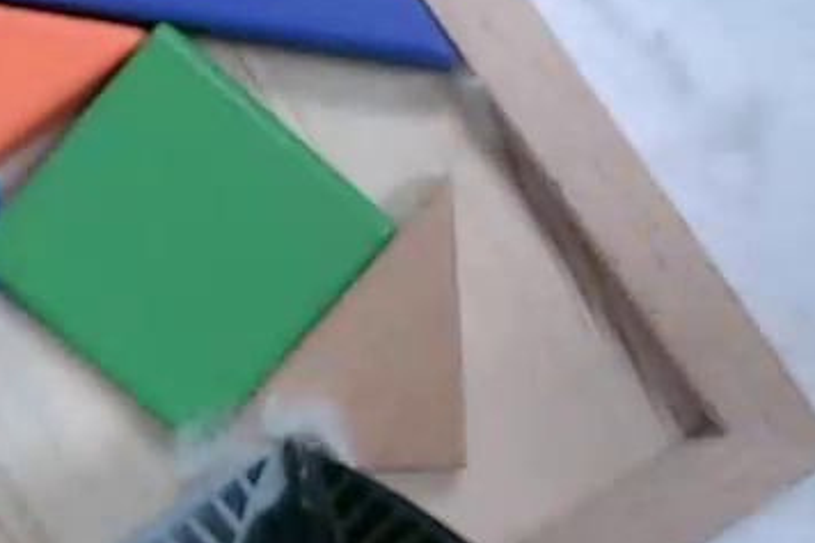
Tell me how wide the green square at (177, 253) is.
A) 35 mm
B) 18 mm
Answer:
A)
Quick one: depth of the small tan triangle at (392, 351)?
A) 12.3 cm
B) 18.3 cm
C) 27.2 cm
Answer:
A)
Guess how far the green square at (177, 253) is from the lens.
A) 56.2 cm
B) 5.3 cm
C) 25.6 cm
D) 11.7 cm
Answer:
D)
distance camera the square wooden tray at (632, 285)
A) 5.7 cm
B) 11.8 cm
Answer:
B)
